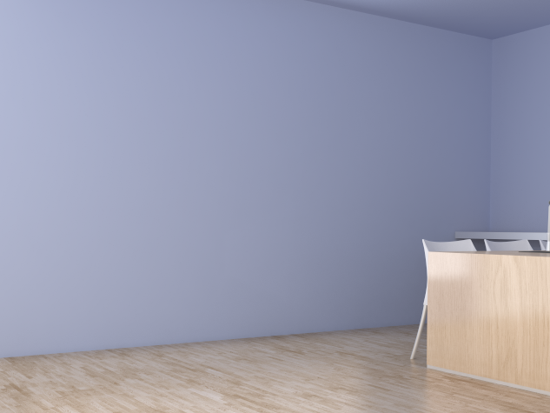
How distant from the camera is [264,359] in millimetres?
4979

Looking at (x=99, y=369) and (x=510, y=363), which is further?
(x=99, y=369)

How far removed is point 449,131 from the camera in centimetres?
711

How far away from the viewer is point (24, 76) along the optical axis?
5180 mm

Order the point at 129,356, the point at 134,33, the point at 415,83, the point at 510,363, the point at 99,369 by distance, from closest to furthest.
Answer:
the point at 510,363 → the point at 99,369 → the point at 129,356 → the point at 134,33 → the point at 415,83

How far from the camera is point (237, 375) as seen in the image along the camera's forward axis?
4444mm

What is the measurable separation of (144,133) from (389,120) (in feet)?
7.42

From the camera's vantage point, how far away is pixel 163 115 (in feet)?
18.6

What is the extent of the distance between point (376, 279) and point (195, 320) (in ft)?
5.67

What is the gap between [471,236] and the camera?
273 inches

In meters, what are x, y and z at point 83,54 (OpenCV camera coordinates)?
(-1.29, -1.03, 5.38)

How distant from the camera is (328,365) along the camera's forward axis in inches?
187

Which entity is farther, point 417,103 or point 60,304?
point 417,103

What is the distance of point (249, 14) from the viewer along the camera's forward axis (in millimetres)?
6046

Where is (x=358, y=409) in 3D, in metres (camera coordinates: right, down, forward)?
(0.39, 0.96, 3.57)

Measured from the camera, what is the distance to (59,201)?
17.3 feet

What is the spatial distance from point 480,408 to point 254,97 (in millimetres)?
3252

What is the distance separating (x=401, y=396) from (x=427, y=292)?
46.5 inches

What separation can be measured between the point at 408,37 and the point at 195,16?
2.07 m

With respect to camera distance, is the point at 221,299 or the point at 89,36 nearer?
the point at 89,36

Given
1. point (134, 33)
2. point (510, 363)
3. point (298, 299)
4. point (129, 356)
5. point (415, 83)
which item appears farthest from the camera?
point (415, 83)

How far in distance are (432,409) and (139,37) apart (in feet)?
11.2

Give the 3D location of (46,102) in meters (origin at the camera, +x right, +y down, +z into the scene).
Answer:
(-1.51, -0.69, 5.25)
